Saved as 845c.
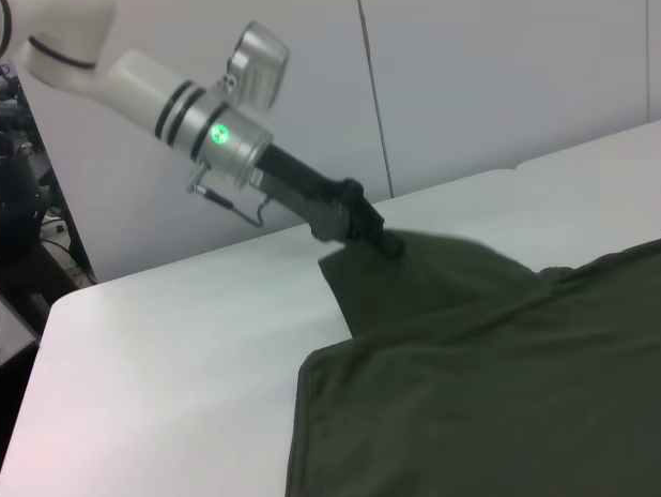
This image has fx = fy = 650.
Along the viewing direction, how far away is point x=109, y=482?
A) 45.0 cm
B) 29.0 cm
A)
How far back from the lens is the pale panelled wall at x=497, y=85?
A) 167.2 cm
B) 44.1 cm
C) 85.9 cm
C)
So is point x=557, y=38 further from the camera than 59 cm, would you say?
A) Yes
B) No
A)
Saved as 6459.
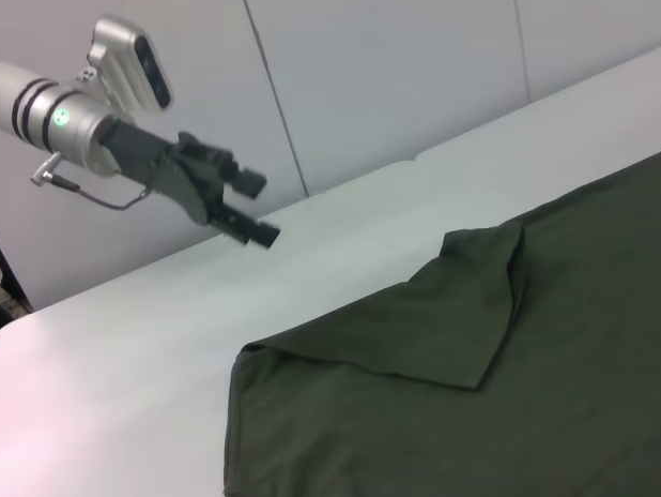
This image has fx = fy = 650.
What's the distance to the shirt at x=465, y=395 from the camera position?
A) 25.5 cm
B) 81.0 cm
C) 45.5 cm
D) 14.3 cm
C)
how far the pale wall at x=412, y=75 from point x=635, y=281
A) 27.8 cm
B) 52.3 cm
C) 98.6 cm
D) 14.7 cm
B)
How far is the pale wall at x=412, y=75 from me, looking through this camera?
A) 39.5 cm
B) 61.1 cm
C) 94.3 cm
C)
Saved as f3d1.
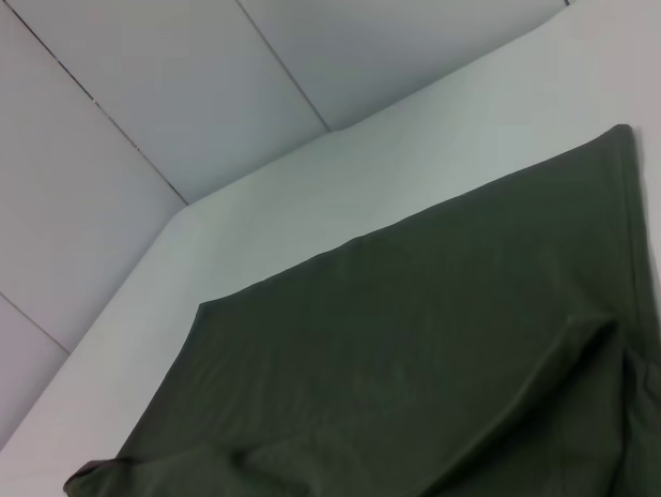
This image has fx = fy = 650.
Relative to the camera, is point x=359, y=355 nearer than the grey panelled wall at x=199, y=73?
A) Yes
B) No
A)
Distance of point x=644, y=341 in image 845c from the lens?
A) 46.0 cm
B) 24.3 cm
A)
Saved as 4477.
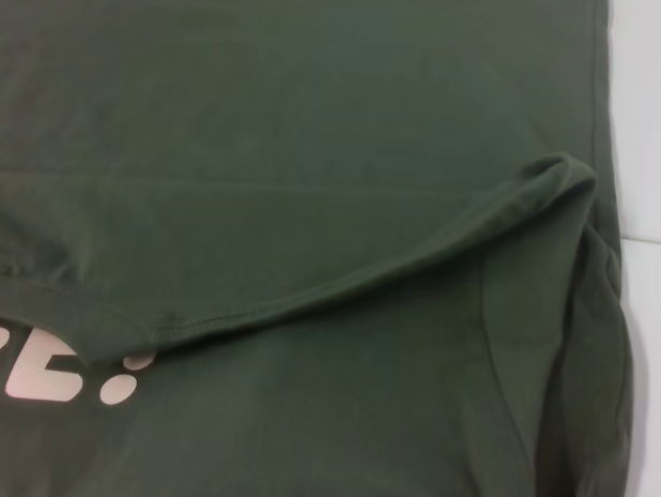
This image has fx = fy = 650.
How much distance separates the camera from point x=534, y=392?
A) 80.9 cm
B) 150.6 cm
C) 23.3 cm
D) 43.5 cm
C)
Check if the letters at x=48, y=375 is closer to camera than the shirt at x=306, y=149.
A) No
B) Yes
B)
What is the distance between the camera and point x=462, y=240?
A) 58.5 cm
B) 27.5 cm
B)
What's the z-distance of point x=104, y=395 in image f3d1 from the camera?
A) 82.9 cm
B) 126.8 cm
A)
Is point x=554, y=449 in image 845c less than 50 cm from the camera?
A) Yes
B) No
A)
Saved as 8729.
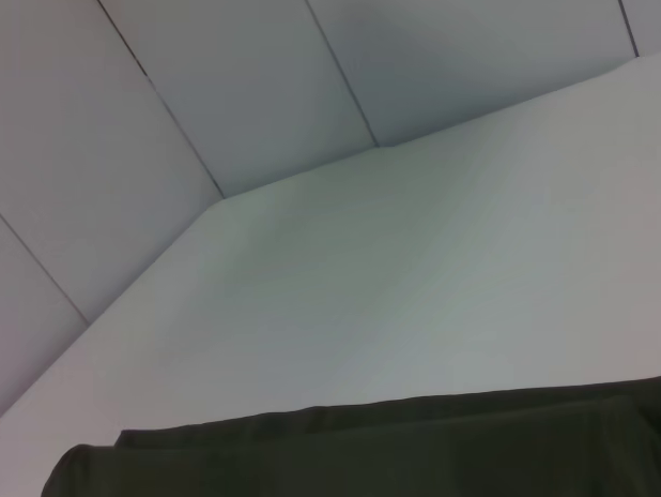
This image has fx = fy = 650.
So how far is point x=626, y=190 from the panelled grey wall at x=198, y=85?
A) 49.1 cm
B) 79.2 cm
B)
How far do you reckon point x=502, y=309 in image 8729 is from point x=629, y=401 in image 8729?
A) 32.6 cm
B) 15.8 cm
B)
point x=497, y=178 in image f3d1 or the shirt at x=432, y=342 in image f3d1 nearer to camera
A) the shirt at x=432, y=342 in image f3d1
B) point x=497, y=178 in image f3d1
A)
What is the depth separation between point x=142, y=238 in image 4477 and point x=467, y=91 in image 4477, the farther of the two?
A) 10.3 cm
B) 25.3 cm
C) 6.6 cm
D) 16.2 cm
C)
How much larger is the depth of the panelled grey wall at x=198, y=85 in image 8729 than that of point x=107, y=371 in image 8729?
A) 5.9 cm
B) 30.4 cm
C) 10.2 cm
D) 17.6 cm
B)
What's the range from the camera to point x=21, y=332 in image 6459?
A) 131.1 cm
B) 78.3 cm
B)
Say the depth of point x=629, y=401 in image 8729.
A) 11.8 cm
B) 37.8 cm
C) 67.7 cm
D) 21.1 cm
B)
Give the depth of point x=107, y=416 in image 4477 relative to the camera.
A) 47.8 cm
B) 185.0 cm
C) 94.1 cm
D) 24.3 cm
D)
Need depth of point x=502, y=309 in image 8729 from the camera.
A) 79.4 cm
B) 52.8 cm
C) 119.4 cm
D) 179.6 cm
B)
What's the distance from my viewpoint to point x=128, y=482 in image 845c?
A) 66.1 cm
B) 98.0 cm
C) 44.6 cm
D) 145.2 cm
C)
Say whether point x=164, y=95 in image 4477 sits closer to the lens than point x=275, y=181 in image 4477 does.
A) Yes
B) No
B)
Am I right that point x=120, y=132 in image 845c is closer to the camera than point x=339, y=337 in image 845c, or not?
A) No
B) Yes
A)
